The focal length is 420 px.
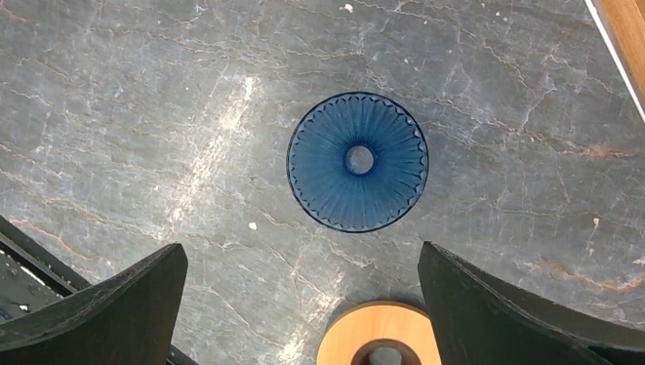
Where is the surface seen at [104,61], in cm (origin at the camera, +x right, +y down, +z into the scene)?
(-20.1, -11.1, 38.4)

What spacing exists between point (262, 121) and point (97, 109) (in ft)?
0.526

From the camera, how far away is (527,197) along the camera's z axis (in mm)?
351

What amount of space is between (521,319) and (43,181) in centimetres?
45.1

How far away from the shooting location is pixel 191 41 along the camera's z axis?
1.221 feet

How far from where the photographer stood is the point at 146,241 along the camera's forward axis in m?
0.396

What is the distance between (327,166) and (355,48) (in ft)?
0.338

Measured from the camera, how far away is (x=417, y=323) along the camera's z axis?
347 millimetres

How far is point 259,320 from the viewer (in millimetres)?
390

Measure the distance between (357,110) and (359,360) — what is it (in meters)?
0.211

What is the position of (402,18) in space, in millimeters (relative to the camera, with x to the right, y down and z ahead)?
(65, -133, 350)

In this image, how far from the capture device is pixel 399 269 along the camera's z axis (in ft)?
1.212

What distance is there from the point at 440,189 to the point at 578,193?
10.9 cm

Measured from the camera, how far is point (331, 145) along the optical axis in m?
0.338

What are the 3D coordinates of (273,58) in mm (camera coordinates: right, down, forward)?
(-42, -107, 365)

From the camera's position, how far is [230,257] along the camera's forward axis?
1.270 ft

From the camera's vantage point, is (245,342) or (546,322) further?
(245,342)

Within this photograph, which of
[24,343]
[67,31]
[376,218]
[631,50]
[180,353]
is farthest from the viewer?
[180,353]

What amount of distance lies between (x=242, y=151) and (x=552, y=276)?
0.287 metres

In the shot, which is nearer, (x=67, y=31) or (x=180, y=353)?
(x=67, y=31)

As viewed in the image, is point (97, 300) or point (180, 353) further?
point (180, 353)

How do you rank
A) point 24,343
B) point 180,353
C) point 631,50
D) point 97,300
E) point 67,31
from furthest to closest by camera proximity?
point 180,353, point 67,31, point 631,50, point 97,300, point 24,343

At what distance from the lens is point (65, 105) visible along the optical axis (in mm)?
392
